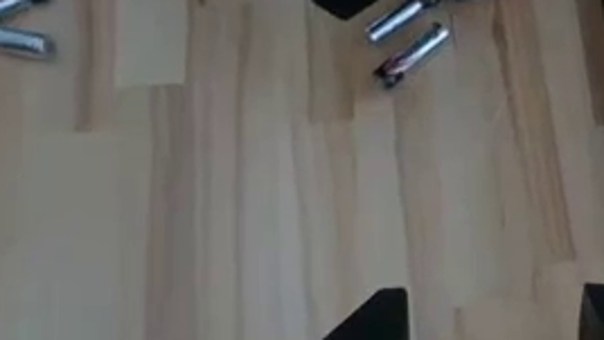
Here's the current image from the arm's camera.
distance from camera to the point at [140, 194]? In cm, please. 42.7 cm.
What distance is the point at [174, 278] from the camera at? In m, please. 0.411 m.
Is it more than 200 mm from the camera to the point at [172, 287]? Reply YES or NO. YES.
